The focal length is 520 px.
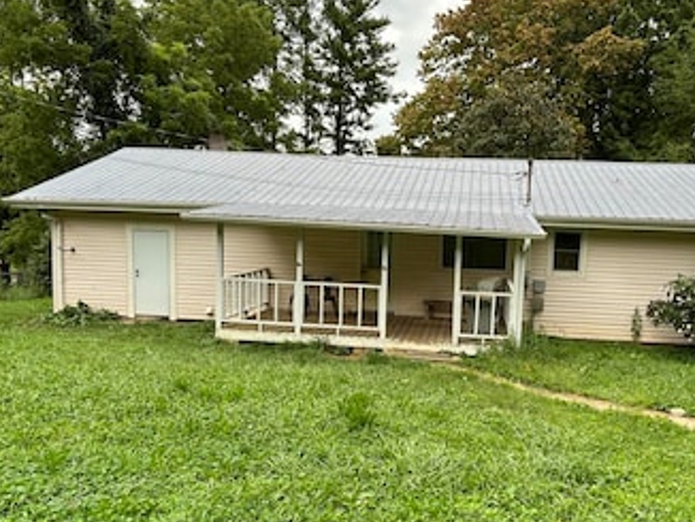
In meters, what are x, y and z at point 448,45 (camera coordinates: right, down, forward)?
(4.62, -9.28, 22.54)

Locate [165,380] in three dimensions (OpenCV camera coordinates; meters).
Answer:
(-1.95, 1.35, 6.15)

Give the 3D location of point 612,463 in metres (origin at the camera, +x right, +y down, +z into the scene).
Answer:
(2.18, 1.65, 3.87)

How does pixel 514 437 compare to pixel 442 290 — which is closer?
pixel 514 437

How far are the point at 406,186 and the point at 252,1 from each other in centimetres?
1812

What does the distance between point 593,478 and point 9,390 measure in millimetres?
5502

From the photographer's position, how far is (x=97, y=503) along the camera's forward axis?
3.28m

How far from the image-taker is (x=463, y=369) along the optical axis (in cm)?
750

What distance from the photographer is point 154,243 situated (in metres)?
11.5

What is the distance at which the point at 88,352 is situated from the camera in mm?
7856

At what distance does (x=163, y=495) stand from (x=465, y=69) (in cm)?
2191

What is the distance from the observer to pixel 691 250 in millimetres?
9100

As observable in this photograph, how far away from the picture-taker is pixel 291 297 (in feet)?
35.1

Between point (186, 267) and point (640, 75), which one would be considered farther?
point (640, 75)

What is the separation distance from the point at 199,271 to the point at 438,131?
1438cm

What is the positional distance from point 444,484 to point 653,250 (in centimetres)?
804

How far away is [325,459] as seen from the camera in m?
4.00

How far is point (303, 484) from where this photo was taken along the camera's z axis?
3.54 meters

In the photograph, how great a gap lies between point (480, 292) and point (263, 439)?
17.4ft

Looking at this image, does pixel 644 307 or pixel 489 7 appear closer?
pixel 644 307

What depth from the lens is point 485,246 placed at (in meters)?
10.4

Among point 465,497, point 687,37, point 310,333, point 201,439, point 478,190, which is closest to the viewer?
point 465,497

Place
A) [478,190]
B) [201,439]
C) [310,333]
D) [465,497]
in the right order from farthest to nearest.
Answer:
[478,190], [310,333], [201,439], [465,497]
